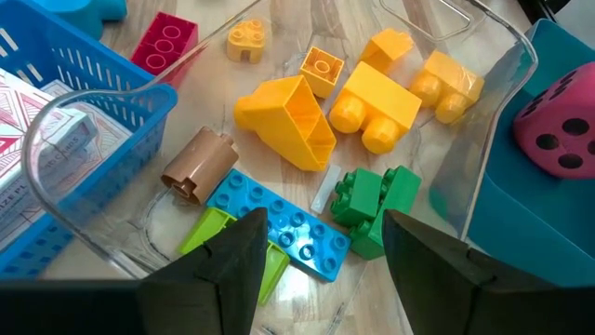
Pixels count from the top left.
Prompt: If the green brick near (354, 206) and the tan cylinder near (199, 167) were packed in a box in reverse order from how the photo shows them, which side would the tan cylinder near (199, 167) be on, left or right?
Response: right

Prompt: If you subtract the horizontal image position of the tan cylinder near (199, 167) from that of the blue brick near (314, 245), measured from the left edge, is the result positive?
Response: yes

